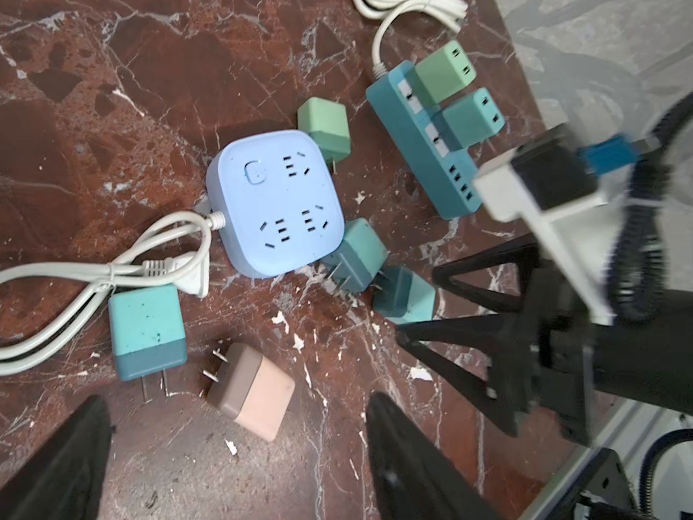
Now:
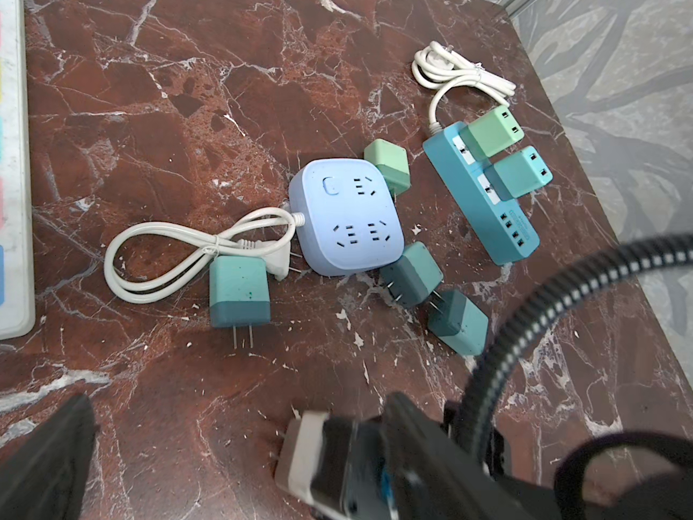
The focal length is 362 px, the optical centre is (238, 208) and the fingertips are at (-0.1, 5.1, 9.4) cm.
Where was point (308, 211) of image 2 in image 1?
[228, 211]
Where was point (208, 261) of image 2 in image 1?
[104, 299]
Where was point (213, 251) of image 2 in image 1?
[108, 286]
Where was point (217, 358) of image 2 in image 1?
[129, 411]
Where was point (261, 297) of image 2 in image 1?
[173, 336]
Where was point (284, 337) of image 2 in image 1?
[209, 364]
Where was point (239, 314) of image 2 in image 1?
[145, 365]
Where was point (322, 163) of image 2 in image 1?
[243, 143]
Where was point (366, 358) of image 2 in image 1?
[307, 360]
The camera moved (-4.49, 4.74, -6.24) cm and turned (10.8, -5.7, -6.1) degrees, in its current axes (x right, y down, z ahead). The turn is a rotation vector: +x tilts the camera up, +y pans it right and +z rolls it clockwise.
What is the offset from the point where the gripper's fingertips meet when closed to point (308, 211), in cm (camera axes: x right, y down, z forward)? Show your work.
In image 1: (228, 211)
Lens distortion: small
With the camera's turn undone = (228, 211) rotated by (-10.8, 5.7, 6.1) degrees = (260, 281)
Disparity in y = 281 - 211 = 70 px
Pixels from centre = 281 - 208 = 73 px
Depth = (focal length * move down - pixels from centre * move ahead) / disparity = (362 * 4.74 - 73 * (-6.24)) / 70 = (1715.88 - (-455.52)) / 70 = 2171.4 / 70 = 31.0 cm
Right of the camera = (x - centre x) * depth / focal length = (308 - 238) * 31.0 / 362 = 6.0 cm
Down from the camera = (y - centre y) * depth / focal length = (211 - 208) * 31.0 / 362 = 0.3 cm
From the fingertips = (right, down, depth) - fingertips = (6.0, 0.3, 31.0) - (-0.1, 5.1, 9.4) = (6.1, -4.8, 21.6) cm
Between the fingers? no
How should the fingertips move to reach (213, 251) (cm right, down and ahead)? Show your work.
In image 1: (108, 286)
Lens distortion: small
With the camera's turn undone = (108, 286) rotated by (-10.8, 5.7, 6.1) degrees = (130, 344)
Disparity in y = 344 - 251 = 93 px
Pixels from centre = 344 - 208 = 136 px
Depth = (focal length * move down - pixels from centre * move ahead) / disparity = (362 * 4.74 - 136 * (-6.24)) / 93 = (1715.88 - (-848.64)) / 93 = 2564.52 / 93 = 27.6 cm
Right of the camera: about -1.9 cm
Down from the camera: about 3.0 cm
From the fingertips = (right, down, depth) - fingertips = (-1.9, 3.0, 27.6) - (-0.1, 5.1, 9.4) = (-1.8, -2.1, 18.2) cm
Between the fingers? no
